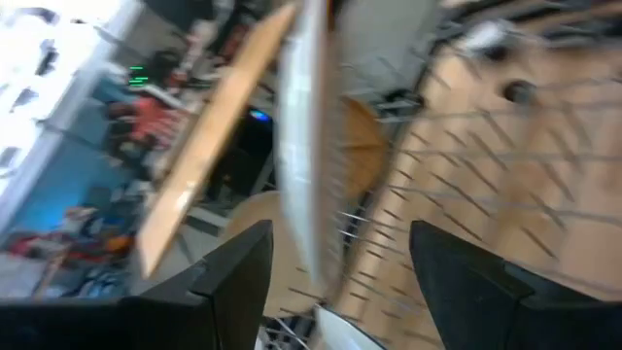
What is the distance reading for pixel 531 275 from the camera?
6.7 cm

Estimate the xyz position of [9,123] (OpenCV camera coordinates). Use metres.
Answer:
(-3.287, -0.582, 3.364)

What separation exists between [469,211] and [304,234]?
0.381 meters

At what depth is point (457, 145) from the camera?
1.653ft

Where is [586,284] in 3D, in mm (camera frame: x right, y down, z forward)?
(279, 109, 318)

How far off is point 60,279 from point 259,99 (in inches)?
149.58

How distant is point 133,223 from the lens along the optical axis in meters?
4.499

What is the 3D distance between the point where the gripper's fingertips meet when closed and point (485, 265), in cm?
4.8

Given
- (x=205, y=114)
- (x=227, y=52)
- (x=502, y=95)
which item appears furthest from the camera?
(x=227, y=52)

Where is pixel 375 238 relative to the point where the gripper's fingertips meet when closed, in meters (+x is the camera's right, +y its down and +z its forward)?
(0.097, 0.086, 0.436)

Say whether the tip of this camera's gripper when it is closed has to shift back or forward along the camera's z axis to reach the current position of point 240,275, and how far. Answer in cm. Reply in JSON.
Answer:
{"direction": "back", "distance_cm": 3.8}

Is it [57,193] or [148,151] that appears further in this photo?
[57,193]

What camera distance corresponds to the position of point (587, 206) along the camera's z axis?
346mm

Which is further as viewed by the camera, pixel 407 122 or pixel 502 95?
pixel 407 122

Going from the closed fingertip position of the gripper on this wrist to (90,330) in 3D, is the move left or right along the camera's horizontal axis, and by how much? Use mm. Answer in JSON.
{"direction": "left", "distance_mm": 36}

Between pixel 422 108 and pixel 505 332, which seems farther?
pixel 422 108

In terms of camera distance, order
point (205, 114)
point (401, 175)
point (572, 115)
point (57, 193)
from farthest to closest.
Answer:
point (57, 193) → point (205, 114) → point (401, 175) → point (572, 115)

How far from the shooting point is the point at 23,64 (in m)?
3.193

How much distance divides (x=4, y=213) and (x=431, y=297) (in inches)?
208.04

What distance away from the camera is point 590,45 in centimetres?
41.4

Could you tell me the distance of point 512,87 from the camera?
0.467 metres

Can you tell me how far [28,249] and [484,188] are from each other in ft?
17.720

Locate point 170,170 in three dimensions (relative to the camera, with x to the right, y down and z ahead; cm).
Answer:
(-106.5, -5.4, 233.3)

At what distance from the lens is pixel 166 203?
200.6 cm

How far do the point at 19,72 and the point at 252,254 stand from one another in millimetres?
4473

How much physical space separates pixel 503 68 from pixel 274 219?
43.9cm

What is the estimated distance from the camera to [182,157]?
223.0 cm
